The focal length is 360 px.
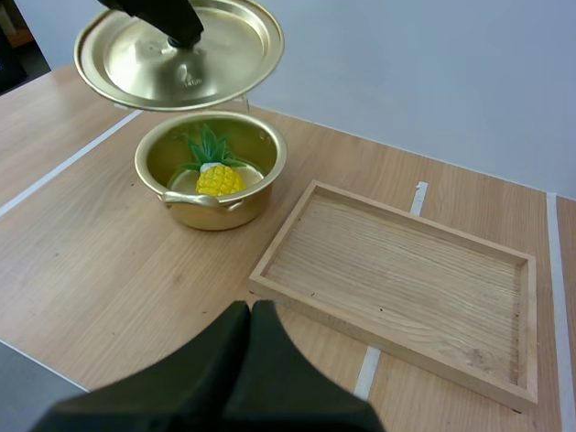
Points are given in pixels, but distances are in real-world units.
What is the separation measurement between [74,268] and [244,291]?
0.18 metres

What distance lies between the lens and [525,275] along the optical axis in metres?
0.36

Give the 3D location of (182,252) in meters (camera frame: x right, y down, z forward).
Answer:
(-0.115, 0.040, 0.389)

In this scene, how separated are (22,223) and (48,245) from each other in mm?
52

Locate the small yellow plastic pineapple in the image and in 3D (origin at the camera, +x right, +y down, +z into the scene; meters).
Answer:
[219, 178], at (-0.074, -0.040, 0.384)

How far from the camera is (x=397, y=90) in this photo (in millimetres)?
470

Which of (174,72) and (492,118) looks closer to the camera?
(174,72)

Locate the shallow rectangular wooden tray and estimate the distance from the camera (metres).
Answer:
(400, 263), 0.378 metres

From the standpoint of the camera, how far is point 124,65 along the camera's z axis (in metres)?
0.29

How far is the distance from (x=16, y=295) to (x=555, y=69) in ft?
1.99

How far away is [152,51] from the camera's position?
0.29 metres

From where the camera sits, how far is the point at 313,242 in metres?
0.39

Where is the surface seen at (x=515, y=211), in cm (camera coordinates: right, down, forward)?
(29.2, -0.5, 44.8)

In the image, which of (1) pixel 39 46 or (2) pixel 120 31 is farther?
(1) pixel 39 46

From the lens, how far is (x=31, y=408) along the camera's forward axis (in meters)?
0.28

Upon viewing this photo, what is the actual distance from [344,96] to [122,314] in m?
0.40

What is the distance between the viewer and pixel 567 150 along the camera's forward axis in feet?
1.41

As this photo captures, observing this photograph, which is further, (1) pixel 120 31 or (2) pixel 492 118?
(2) pixel 492 118

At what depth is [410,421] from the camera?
283mm
